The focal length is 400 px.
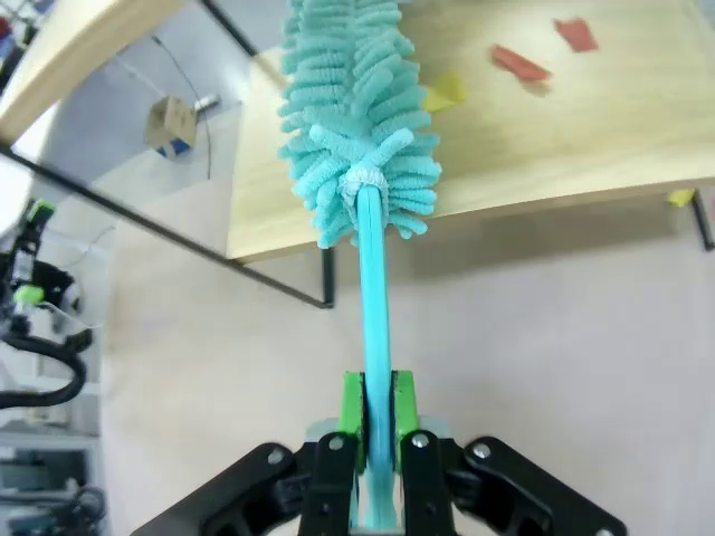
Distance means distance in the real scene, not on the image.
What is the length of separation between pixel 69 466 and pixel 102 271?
3.522ft

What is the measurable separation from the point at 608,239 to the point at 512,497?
32.3 centimetres

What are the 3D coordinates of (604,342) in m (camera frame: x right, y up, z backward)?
(0.222, -0.059, -0.309)

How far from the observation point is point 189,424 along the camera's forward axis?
445 millimetres

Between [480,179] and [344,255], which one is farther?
[344,255]

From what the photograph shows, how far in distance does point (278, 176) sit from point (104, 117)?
240.3cm

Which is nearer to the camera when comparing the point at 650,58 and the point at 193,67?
the point at 650,58

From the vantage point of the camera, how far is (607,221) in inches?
13.01

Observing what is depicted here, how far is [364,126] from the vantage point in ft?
0.542

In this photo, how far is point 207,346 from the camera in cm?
46.2

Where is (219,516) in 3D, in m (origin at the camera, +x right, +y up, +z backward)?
(-0.033, -0.058, -0.081)

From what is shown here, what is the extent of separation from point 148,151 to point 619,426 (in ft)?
8.370

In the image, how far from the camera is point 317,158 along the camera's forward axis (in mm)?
170

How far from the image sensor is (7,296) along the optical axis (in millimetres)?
306

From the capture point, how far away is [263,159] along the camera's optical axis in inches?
11.31

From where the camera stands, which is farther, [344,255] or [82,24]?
[344,255]

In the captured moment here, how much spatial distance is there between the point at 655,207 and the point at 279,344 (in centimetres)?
41.5

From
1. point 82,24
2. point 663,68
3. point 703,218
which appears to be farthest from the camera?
point 703,218

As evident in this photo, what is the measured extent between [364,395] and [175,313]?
0.430 m

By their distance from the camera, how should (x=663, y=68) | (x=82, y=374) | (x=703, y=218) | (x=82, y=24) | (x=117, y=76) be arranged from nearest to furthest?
(x=82, y=24) < (x=663, y=68) < (x=703, y=218) < (x=82, y=374) < (x=117, y=76)

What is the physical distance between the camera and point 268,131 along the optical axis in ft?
0.963

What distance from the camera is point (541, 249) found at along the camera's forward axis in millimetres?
351

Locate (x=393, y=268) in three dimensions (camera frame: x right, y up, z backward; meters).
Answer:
(0.038, 0.008, -0.401)
